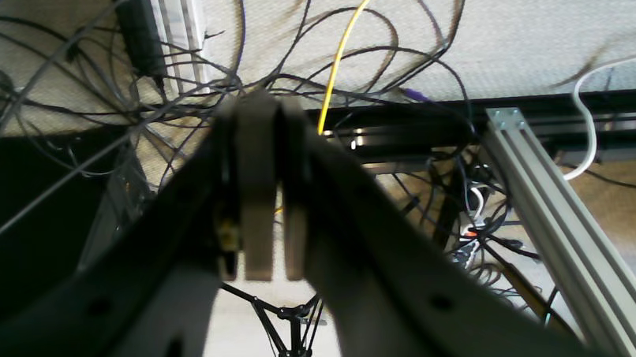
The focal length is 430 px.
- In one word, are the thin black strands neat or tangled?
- Tangled
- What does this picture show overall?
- It shows a close view of many thin wires, mostly black, with black and silver rails over a pale surface and a blurry dark object in the foreground.
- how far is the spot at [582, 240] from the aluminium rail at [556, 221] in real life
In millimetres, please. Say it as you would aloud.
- thirty-seven millimetres
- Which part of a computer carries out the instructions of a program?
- The central processing unit, or CPU, carries out a program's instructions.
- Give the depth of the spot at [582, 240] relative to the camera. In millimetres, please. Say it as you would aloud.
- six hundred eleven millimetres
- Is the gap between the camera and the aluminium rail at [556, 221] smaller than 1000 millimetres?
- yes
